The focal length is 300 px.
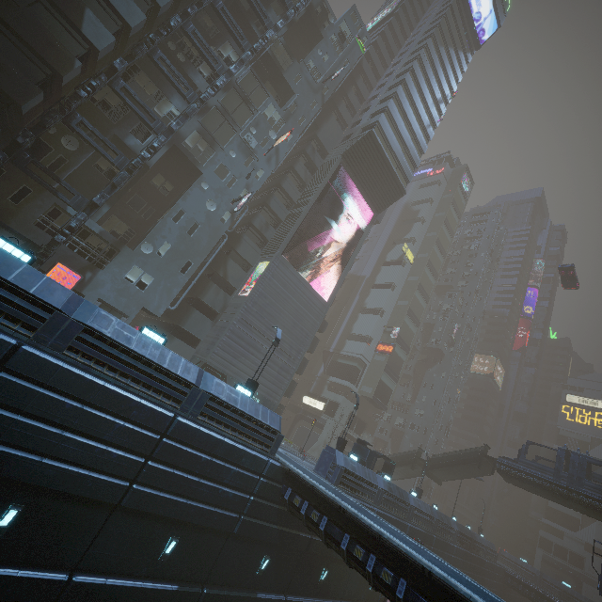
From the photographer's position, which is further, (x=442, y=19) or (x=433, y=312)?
(x=433, y=312)

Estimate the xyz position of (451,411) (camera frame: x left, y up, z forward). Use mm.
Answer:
(-31573, -23259, 63344)

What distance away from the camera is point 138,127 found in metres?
22.9

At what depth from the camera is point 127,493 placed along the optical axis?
38.5 feet

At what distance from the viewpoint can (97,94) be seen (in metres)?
21.1

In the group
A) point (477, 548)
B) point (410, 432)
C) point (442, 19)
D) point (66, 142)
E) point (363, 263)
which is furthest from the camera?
point (363, 263)

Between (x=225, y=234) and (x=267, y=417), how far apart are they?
17417mm

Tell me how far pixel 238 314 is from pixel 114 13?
72.4 feet

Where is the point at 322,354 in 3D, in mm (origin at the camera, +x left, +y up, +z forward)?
(-4098, -10290, 58281)

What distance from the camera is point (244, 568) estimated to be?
607 inches

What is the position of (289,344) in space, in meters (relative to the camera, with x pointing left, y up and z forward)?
(1.21, -4.48, 30.86)

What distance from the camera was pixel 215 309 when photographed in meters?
28.8

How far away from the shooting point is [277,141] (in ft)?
102

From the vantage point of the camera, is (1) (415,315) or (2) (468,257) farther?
(2) (468,257)

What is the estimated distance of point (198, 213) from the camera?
1019 inches

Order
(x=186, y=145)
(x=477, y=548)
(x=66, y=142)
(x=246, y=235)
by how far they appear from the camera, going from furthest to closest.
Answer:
(x=477, y=548), (x=246, y=235), (x=186, y=145), (x=66, y=142)

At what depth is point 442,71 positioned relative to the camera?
4472 cm

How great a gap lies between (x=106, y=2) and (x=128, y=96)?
4.98 m

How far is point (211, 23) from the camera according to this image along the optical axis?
2628 cm

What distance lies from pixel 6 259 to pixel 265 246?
23.4 m

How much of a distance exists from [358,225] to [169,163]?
2417 centimetres

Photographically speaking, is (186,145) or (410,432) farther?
(410,432)

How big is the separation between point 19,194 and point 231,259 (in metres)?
15.8
